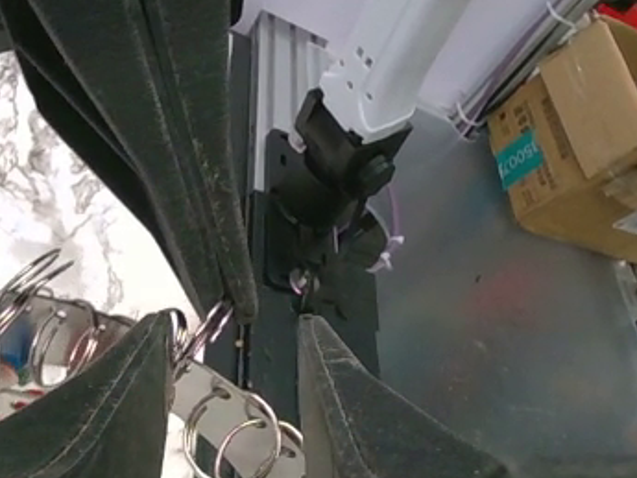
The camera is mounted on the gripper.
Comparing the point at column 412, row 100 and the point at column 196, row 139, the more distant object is the point at column 412, row 100.
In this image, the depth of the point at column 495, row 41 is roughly 90.1 cm.
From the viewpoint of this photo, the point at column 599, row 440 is 72.4 cm away.
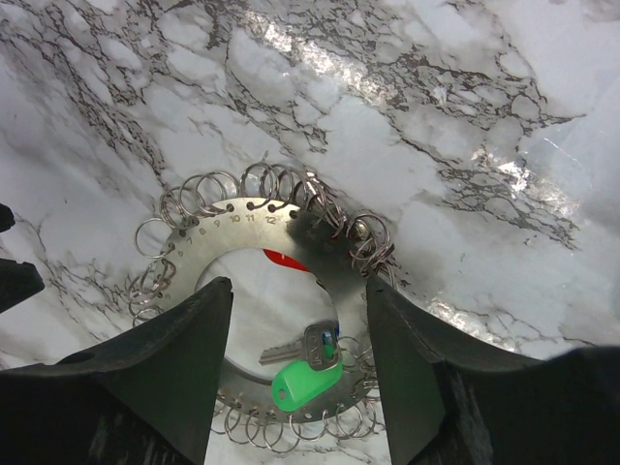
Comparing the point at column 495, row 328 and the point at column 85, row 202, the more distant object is the point at column 85, row 202.
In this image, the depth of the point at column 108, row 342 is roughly 8.7 cm.
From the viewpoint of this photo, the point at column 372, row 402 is 21.9 cm away.
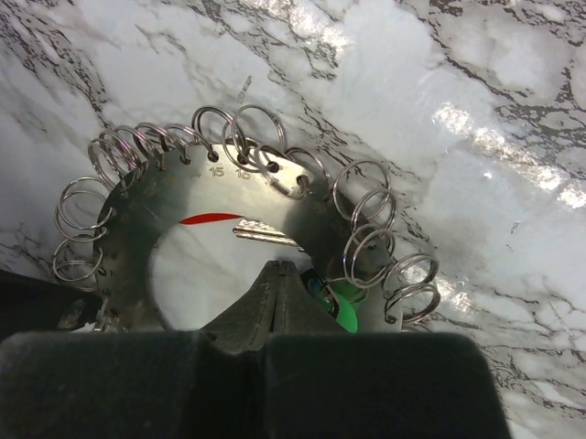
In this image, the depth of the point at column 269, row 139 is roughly 13.4 cm.
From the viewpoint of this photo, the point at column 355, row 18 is 11.4 cm away.
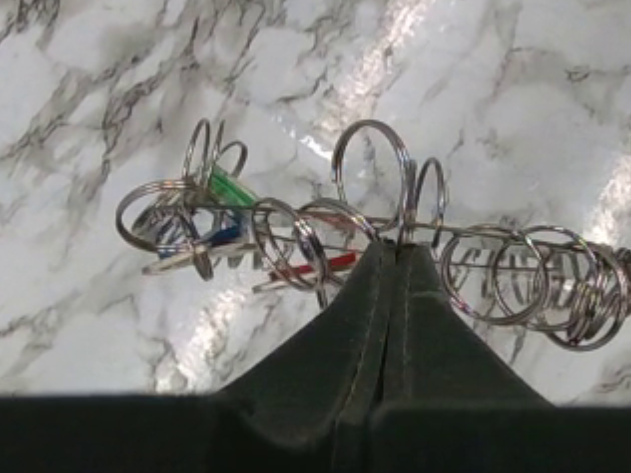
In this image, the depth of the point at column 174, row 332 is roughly 38.9 cm.
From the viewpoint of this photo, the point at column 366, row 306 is 11.0 cm away.
